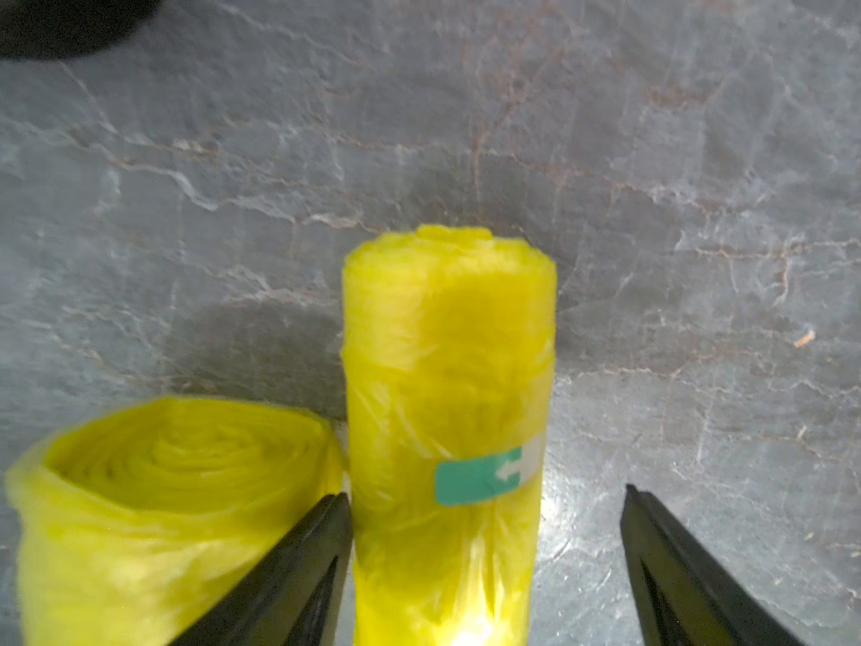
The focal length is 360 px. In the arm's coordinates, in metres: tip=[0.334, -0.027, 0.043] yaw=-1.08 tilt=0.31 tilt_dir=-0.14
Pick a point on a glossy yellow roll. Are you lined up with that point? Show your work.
Glossy yellow roll: at (460, 501)
Where the gripper would land: (481, 517)
Offset right in the image: about -0.007 m
Offset up in the image: about 0.014 m
Image right, in the arm's axes = (cos(yaw), sin(yaw)) = (cos(-1.08), sin(-1.08)) = (0.471, -0.882)
Image up, in the arm's axes = (-sin(yaw), cos(yaw)) = (0.882, 0.471)
Move = offset right * image right + offset up * image up = -0.007 * (0.471, -0.882) + 0.014 * (0.882, 0.471) = (0.009, 0.013) m
Target = tip + move = (0.334, -0.027) + (0.009, 0.013) = (0.343, -0.014) m
Length of the move = sqrt(0.009^2 + 0.013^2) = 0.016 m
Lined up (within 0.02 m)? 0.016 < 0.02, so yes
